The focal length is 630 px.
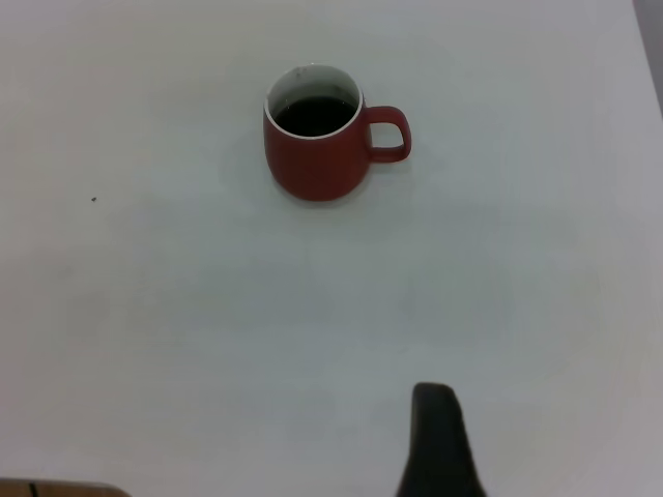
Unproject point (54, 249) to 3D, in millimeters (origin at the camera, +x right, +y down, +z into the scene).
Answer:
(-240, -4, 561)

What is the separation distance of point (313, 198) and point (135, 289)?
0.174 meters

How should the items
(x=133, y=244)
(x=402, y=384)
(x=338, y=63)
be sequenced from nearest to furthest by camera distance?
(x=402, y=384)
(x=133, y=244)
(x=338, y=63)

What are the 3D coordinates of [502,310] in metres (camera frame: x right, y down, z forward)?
(0.146, 0.046, 0.520)

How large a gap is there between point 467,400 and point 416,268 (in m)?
0.118

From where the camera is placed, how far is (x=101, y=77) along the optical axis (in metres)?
0.659

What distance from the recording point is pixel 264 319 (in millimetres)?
522

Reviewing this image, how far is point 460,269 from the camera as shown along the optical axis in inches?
21.22

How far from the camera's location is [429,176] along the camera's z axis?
587mm

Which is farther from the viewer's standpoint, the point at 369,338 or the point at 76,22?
the point at 76,22

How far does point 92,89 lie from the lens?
2.135 ft

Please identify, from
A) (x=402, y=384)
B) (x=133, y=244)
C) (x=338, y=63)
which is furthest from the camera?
(x=338, y=63)

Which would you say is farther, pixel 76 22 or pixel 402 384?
pixel 76 22

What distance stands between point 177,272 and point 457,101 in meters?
0.320

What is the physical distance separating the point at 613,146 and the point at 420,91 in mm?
191

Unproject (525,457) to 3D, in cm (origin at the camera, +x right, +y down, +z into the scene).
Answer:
(14.6, 14.9, 46.4)

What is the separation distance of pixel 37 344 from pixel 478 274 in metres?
0.368

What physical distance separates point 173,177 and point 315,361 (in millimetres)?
227

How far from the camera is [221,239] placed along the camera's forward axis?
56.0 cm

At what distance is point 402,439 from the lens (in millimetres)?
472

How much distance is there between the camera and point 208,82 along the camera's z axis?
2.138 ft

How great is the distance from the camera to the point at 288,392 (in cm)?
49.2

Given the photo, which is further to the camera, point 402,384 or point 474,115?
point 474,115
